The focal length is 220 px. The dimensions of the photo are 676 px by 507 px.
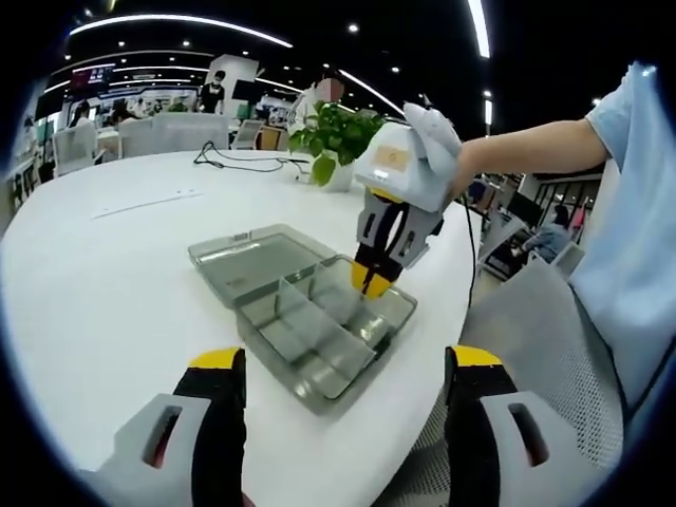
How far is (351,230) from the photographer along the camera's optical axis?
0.48 m

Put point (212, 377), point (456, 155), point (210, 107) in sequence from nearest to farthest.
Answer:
point (212, 377)
point (456, 155)
point (210, 107)

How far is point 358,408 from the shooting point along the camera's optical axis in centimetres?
16.0

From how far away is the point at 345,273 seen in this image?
285mm

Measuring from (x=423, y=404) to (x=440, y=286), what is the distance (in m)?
0.25

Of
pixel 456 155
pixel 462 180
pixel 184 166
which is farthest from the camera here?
pixel 184 166

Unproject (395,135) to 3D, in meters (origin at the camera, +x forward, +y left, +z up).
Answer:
(0.138, -0.036, 0.082)

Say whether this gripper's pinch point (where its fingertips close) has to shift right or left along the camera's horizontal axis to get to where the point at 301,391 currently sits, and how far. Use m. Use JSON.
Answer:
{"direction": "left", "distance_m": 0.039}

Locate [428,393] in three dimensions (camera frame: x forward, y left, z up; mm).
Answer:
(186, -88, -147)

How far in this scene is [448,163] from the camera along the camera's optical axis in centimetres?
12.2

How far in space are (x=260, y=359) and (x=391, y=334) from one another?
12.2 cm

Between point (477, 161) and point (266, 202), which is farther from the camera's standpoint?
point (266, 202)

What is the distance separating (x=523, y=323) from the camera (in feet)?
0.70

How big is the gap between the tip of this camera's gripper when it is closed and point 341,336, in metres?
0.06

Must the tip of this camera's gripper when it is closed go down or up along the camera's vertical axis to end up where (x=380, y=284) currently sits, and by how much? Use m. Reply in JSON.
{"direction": "up", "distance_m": 0.025}

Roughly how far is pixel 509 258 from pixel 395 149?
284.9cm

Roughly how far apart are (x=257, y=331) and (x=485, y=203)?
532.2cm

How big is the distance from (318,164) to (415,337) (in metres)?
0.55

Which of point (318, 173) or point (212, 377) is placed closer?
point (212, 377)

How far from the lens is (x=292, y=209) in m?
0.49

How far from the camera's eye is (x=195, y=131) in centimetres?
81.8

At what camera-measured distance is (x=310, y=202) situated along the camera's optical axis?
56.3 centimetres

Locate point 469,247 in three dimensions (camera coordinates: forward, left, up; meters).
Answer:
(0.659, -0.419, 0.015)

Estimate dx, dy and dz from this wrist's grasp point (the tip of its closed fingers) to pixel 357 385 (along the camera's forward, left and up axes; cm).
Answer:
(6.6, -0.9, -6.5)

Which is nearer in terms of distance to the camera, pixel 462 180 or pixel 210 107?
pixel 462 180

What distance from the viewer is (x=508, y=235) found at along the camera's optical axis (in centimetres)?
102.5

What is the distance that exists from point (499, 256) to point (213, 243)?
297.0 cm
